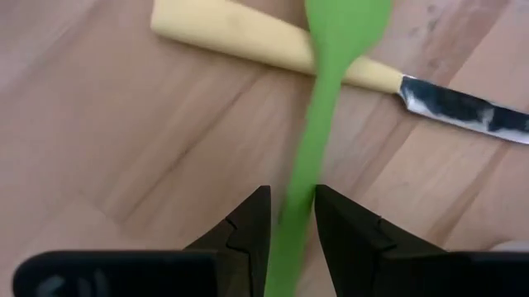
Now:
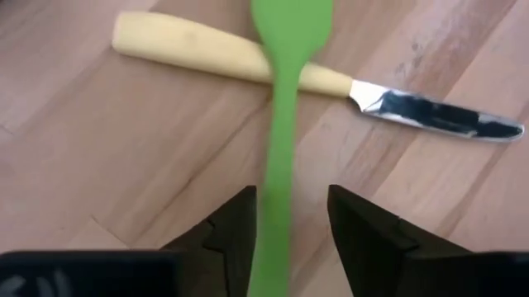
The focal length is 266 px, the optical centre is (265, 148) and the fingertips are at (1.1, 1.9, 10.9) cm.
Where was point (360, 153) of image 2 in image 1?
[361, 138]
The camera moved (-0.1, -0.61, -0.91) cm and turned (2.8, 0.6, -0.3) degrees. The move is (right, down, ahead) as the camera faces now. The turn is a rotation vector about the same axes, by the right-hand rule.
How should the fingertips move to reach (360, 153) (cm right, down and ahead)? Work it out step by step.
Same point in image 1: (361, 138)
Lens distortion: too large to triangulate
Depth by eye ≈ 12.0 cm
Right of the camera = (x - centre x) * depth / focal length = (360 - 265) * 12.0 / 266 = 4.3 cm
Down from the camera = (y - centre y) * depth / focal length = (153 - 148) * 12.0 / 266 = 0.2 cm
From the fingertips = (right, down, depth) - fingertips = (4.3, 0.2, 12.0) - (1.1, 1.9, 10.9) = (3.2, -1.7, 1.1) cm
Between the fingers? no
